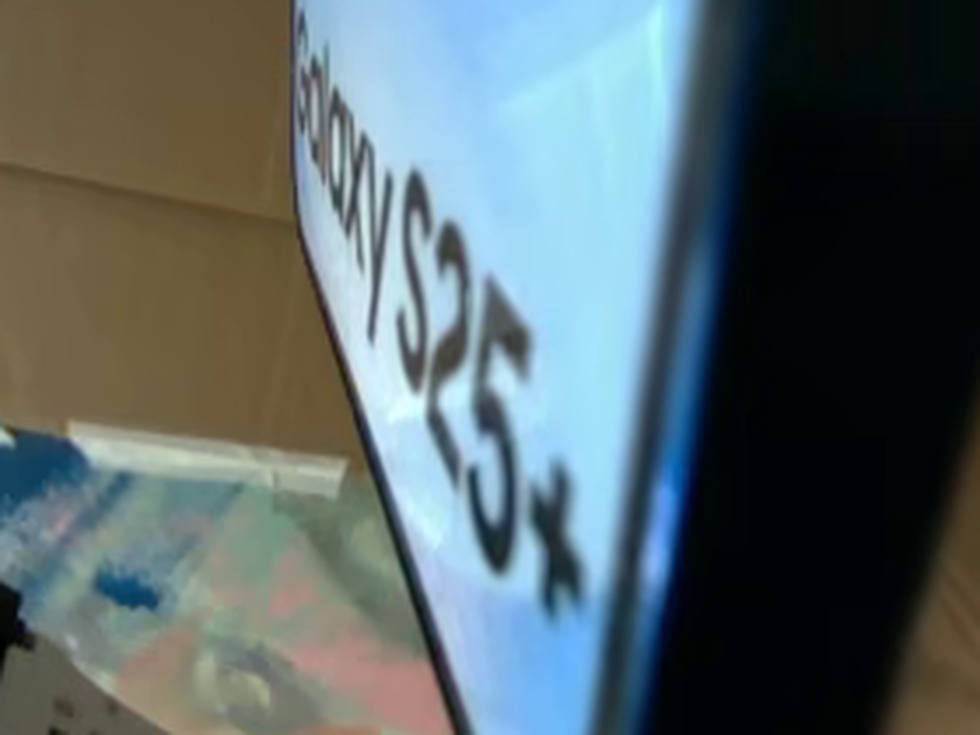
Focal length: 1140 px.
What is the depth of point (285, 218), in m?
0.909
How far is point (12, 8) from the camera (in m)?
0.804
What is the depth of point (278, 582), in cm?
106.1
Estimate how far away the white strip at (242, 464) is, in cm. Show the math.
Real size ≈ 22.6 cm
Edge pixels: (73, 443), (341, 477)
Apparent size = √((341 - 73)² + (477 - 443)²) = 270 px
Depth = focal length · real size / apparent size = 1140 · 22.6 / 270 = 95.4 cm
